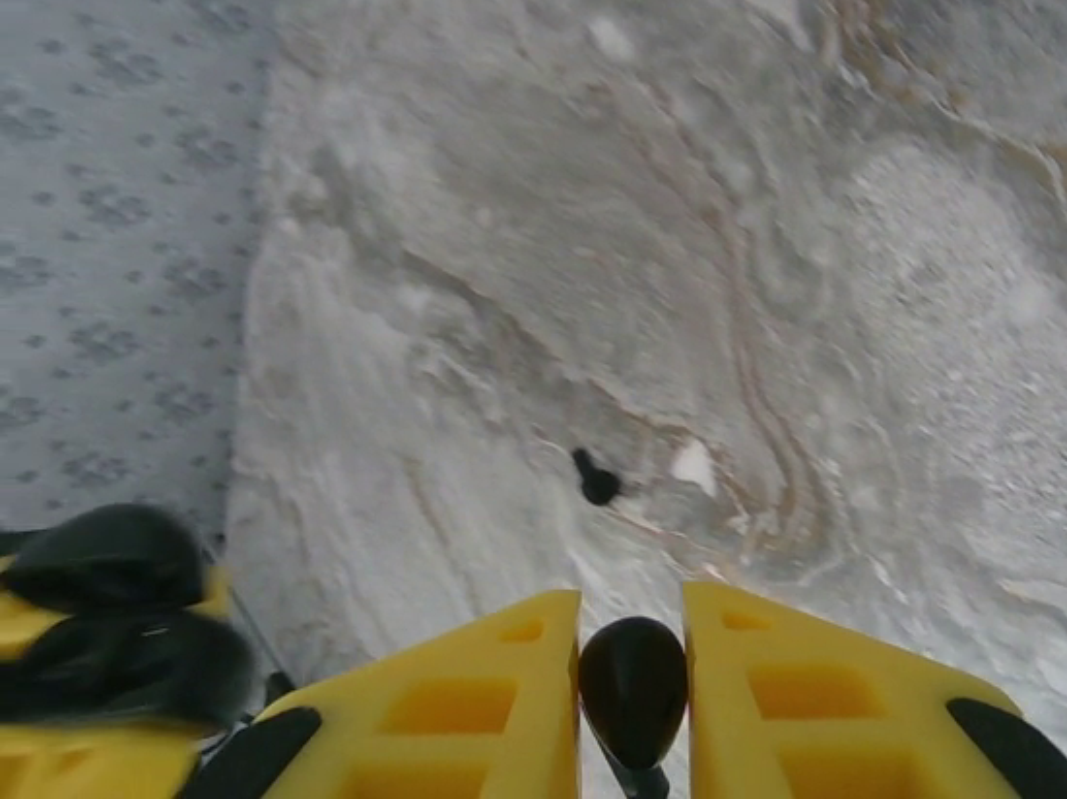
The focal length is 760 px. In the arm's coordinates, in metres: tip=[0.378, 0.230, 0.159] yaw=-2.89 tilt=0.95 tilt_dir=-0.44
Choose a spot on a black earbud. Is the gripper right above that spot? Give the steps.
Black earbud: pixel (631, 691)
Where the gripper would land: (631, 621)
Offset right in the image ~ 0.002 m
Offset up in the image ~ -0.007 m
Image right, in the arm's axes = (cos(yaw), sin(yaw)) = (cos(-2.89), sin(-2.89)) = (-0.969, -0.249)
Image up, in the arm's axes = (-sin(yaw), cos(yaw)) = (0.249, -0.969)
Move = offset right * image right + offset up * image up = 0.002 * (-0.969, -0.249) + (-0.007) * (0.249, -0.969) = (-0.004, 0.006) m
New position = tip + move = (0.378, 0.230) + (-0.004, 0.006) = (0.374, 0.236) m
Length of the move = sqrt((-0.004)**2 + 0.006**2) = 0.007 m
Lined up (within 0.02 m)? 0.007 < 0.02, so yes
